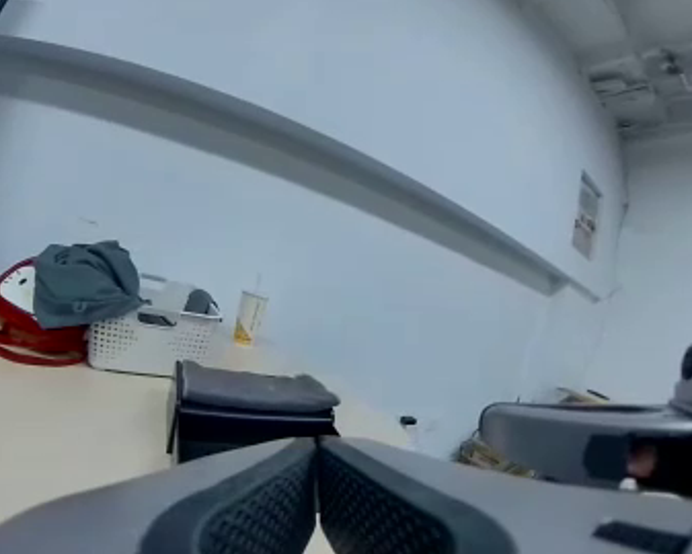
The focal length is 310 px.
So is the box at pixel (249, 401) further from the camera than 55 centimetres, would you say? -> no
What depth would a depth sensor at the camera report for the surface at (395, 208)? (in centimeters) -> 134.6 centimetres
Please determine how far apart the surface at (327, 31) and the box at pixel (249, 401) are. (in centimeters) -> 120.4 centimetres
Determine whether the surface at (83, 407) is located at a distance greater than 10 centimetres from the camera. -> yes
